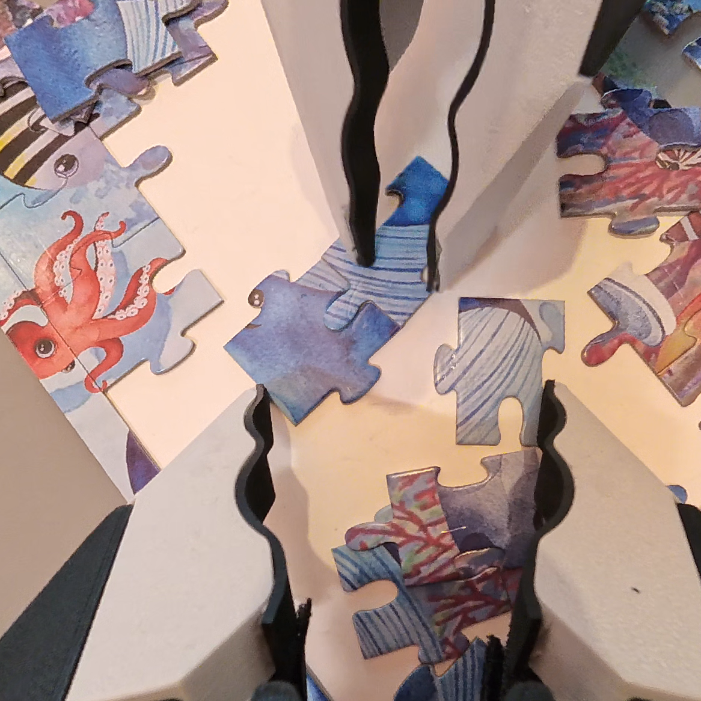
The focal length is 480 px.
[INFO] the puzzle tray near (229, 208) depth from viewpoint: 7 inches
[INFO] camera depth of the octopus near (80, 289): 7 inches
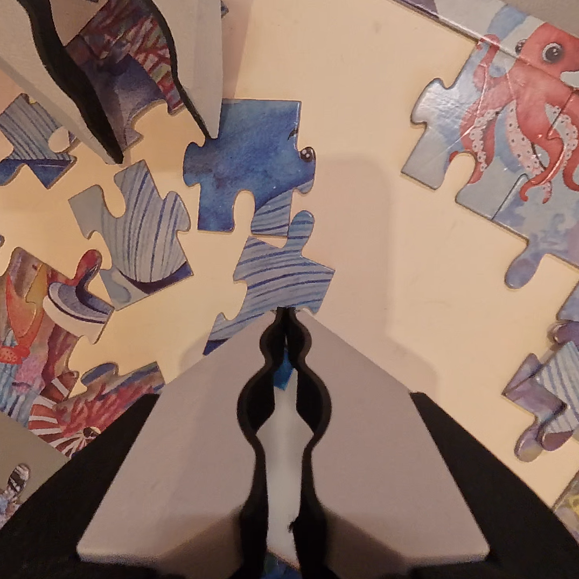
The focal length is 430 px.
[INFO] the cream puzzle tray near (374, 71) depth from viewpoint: 6 inches
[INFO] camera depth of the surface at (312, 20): 6 inches
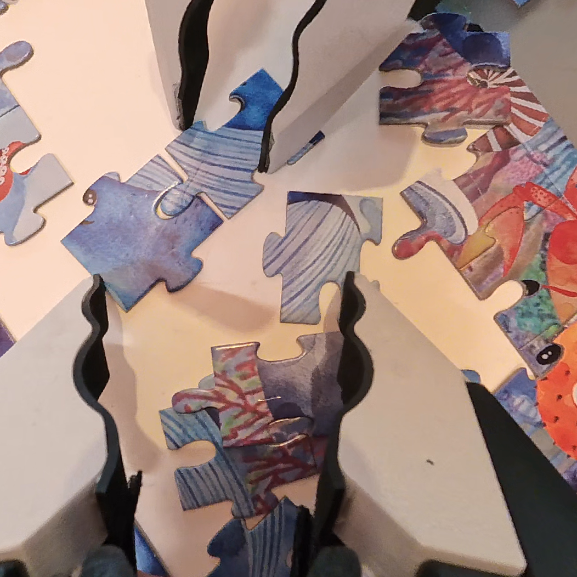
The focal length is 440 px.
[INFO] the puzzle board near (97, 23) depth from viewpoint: 6 inches
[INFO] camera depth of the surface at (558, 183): 7 inches
